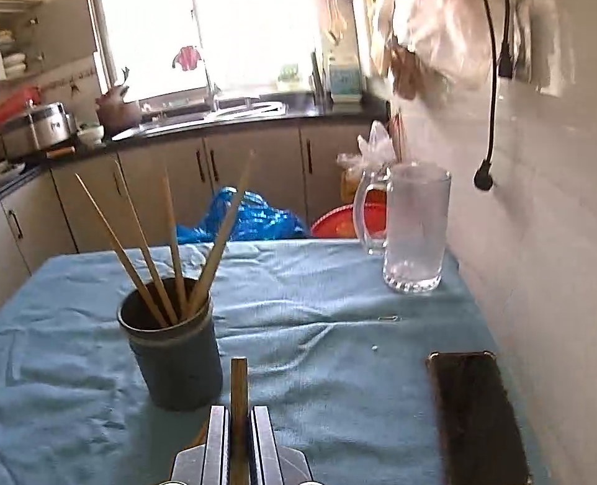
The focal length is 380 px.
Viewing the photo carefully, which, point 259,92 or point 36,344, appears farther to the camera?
point 259,92

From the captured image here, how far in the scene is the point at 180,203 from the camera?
61.24 inches

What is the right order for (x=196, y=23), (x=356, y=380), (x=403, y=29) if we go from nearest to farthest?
(x=356, y=380) < (x=403, y=29) < (x=196, y=23)

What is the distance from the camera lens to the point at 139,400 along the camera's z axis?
330 mm

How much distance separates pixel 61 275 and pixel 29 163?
122.5cm

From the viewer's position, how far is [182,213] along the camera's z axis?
157.7cm

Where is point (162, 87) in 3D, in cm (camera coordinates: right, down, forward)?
(-70.9, -90.2, 193.0)

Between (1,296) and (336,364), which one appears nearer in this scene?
(336,364)

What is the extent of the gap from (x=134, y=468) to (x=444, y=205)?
17.16 inches

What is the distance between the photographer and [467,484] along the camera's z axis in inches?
9.37

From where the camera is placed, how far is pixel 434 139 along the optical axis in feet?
3.075

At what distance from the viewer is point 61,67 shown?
5.633 ft

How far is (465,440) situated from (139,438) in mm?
295

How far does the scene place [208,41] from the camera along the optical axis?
182.8cm

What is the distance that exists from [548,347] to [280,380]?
39.9 centimetres

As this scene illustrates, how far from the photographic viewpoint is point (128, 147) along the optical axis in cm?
144.1

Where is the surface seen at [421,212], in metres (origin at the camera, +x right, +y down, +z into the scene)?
(0.149, -0.040, 0.444)

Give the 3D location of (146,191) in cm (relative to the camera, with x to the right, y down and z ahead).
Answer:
(-63.4, -23.3, 152.8)

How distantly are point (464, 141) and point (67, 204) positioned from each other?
63.56 inches

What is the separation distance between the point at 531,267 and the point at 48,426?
675 millimetres

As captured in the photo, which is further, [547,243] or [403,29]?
[403,29]

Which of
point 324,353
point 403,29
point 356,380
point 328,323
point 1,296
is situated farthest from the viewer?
point 1,296

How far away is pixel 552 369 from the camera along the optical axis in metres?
0.436
